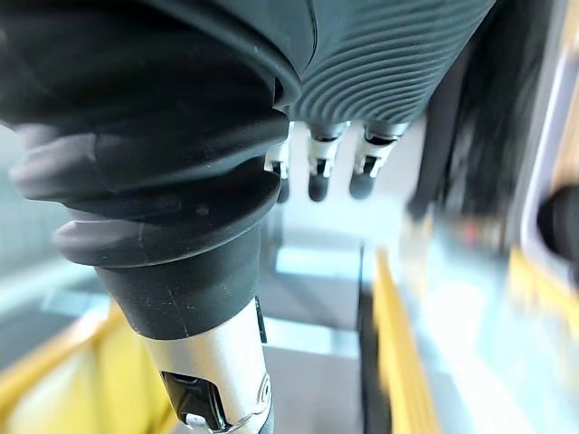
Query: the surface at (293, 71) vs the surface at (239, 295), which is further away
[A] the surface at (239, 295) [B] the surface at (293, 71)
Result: A
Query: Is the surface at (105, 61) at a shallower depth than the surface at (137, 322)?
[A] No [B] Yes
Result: B
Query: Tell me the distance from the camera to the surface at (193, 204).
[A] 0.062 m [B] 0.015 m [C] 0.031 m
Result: A
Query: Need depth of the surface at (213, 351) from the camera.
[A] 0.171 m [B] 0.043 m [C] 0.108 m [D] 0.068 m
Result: C
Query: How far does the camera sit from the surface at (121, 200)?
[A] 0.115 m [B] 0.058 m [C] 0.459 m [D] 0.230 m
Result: B
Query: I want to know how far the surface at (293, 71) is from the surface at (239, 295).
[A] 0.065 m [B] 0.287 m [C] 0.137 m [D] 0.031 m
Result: A
